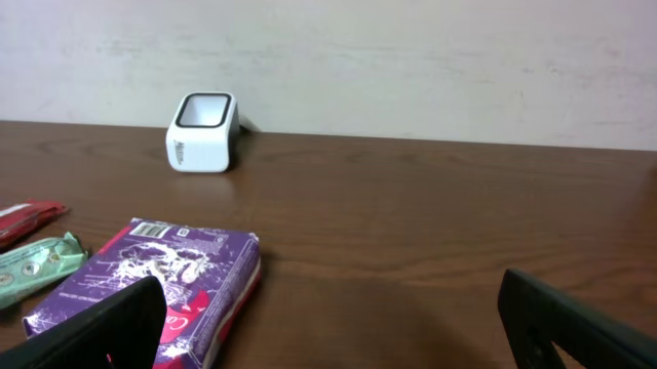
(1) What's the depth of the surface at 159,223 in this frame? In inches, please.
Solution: Around 11.6 in
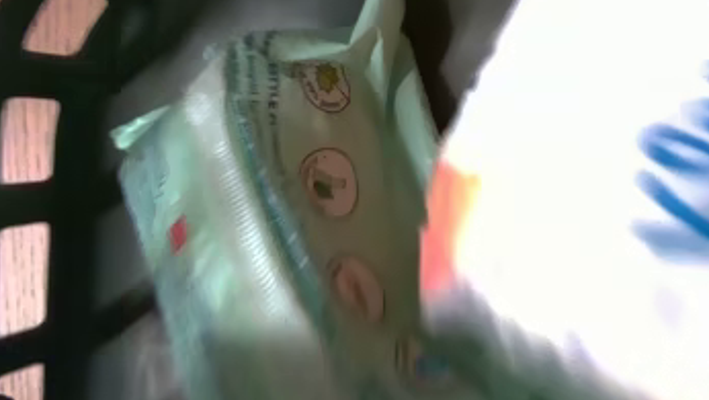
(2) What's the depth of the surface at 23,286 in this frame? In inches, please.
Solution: Around 5.8 in
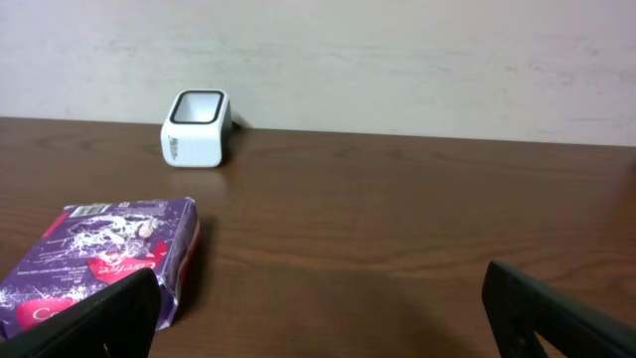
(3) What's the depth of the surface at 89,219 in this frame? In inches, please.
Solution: Around 11.4 in
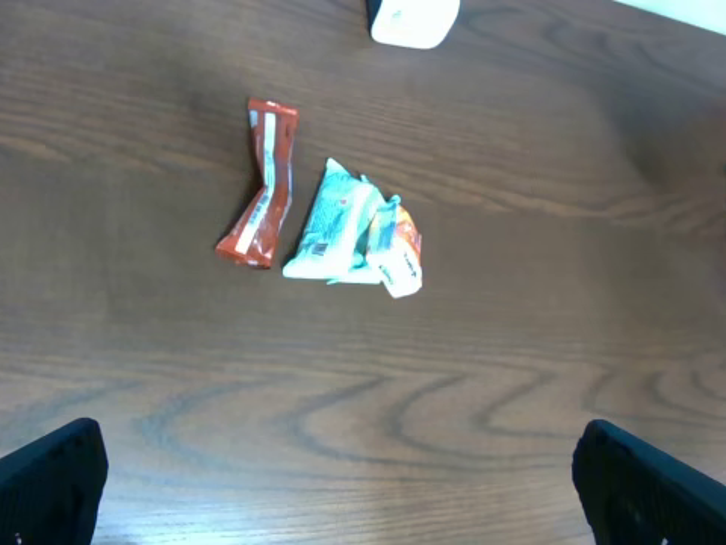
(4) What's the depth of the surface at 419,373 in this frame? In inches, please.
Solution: Around 18.7 in
